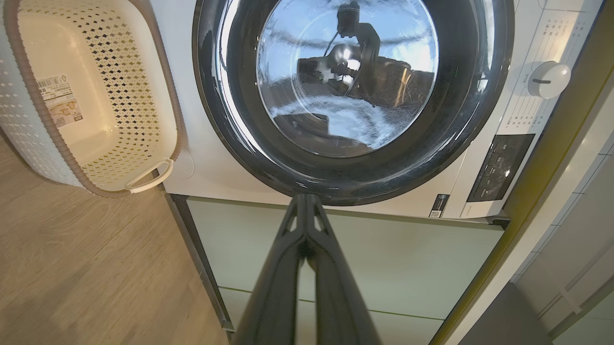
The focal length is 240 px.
Is the spot at (95, 116) further back in the scene than the spot at (465, 320)? Write 1 for yes and 0 for no.
Answer: 0
Is the spot at (232, 275) further back in the scene than the spot at (348, 166)? Write 1 for yes and 0 for no.
Answer: 1
Is the spot at (522, 121) further back in the scene than the spot at (547, 27)? Write 1 for yes and 0 for no.
Answer: 1
